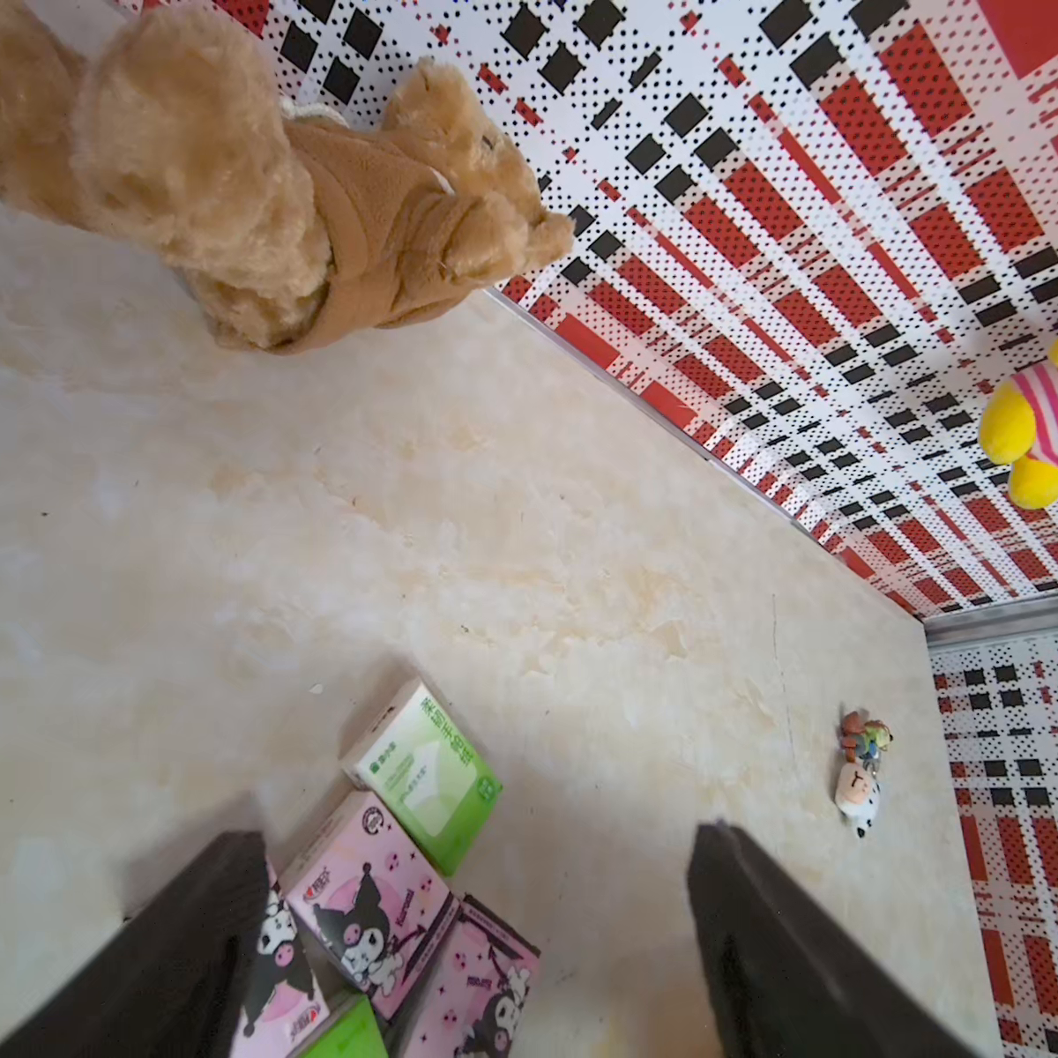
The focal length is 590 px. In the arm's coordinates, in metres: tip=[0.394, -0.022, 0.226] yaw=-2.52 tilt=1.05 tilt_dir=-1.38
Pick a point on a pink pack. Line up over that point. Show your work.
Pink pack: at (365, 890)
Where the gripper would land: (181, 835)
Error right in the image ≈ 0.075 m
Error up in the image ≈ -0.021 m
Image right, in the arm's axes = (cos(yaw), sin(yaw)) = (cos(-2.52), sin(-2.52)) = (-0.813, -0.582)
Image up, in the arm's axes = (-sin(yaw), cos(yaw)) = (0.582, -0.813)
Move = error right × image right + error up × image up = 0.075 × (-0.813, -0.582) + (-0.021) × (0.582, -0.813) = (-0.073, -0.027) m
Goal = tip + move = (0.394, -0.022) + (-0.073, -0.027) = (0.321, -0.049) m
Distance to move = √((-0.073)² + (-0.027)²) = 0.078 m
Lined up already (within 0.02 m)? 0.078 ≥ 0.02, so no
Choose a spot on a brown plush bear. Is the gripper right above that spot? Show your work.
Brown plush bear: at (324, 229)
Where the gripper would land: (181, 835)
Error right in the image ≈ -0.006 m (as if seen from straight overhead; perspective puts the point's pixel right of the landing spot)
Error up in the image ≈ 0.230 m
Image right, in the arm's axes = (cos(yaw), sin(yaw)) = (cos(-2.52), sin(-2.52)) = (-0.813, -0.582)
Image up, in the arm's axes = (-sin(yaw), cos(yaw)) = (0.582, -0.813)
Move = error right × image right + error up × image up = -0.006 × (-0.813, -0.582) + 0.230 × (0.582, -0.813) = (0.139, -0.183) m
Goal = tip + move = (0.394, -0.022) + (0.139, -0.183) = (0.533, -0.205) m
Distance to move = √(0.139² + (-0.183)²) = 0.230 m
Lined up (within 0.02 m)? 0.230 ≥ 0.02, so no
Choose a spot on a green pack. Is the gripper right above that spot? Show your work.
Green pack: at (412, 758)
Where the gripper would land: (181, 835)
Error right in the image ≈ 0.095 m
Error up in the image ≈ 0.031 m
Image right, in the arm's axes = (cos(yaw), sin(yaw)) = (cos(-2.52), sin(-2.52)) = (-0.813, -0.582)
Image up, in the arm's axes = (-sin(yaw), cos(yaw)) = (0.582, -0.813)
Move = error right × image right + error up × image up = 0.095 × (-0.813, -0.582) + 0.031 × (0.582, -0.813) = (-0.059, -0.080) m
Goal = tip + move = (0.394, -0.022) + (-0.059, -0.080) = (0.335, -0.102) m
Distance to move = √((-0.059)² + (-0.080)²) = 0.099 m
Lined up (within 0.02 m)? 0.099 ≥ 0.02, so no
